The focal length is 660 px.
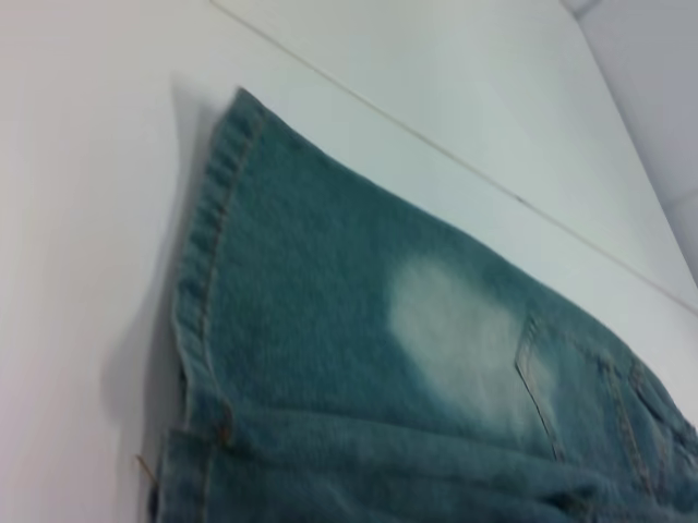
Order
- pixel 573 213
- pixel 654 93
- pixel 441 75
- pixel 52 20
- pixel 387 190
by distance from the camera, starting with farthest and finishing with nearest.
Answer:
pixel 654 93 > pixel 573 213 > pixel 441 75 > pixel 387 190 > pixel 52 20

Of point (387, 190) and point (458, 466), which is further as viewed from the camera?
point (387, 190)

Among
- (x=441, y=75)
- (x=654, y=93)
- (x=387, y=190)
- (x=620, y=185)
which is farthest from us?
(x=654, y=93)

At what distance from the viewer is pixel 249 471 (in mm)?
231

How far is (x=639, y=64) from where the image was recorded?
1.084 m

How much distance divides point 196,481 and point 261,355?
0.217 feet

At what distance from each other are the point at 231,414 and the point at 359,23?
36.5 centimetres

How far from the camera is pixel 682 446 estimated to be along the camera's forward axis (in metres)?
0.532

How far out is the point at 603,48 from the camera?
1126 mm

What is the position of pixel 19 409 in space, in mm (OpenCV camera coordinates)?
(-93, 42, 194)

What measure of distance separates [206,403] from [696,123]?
1.015 m

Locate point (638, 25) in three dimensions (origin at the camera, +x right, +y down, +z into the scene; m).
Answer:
(0.482, -0.390, 1.091)

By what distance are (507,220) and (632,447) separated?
7.46 inches

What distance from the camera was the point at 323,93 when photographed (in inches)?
16.21

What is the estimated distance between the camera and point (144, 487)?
0.689 feet

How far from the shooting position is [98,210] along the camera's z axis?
247 mm

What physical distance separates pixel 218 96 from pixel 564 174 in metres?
0.480

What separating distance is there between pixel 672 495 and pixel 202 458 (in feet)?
1.312

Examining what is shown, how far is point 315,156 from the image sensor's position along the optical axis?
362mm

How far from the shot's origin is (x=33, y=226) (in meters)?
0.225

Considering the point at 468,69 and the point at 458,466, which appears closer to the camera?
the point at 458,466

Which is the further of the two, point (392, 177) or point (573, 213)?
point (573, 213)

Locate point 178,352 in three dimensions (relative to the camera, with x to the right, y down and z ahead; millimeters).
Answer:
(-57, 30, 231)
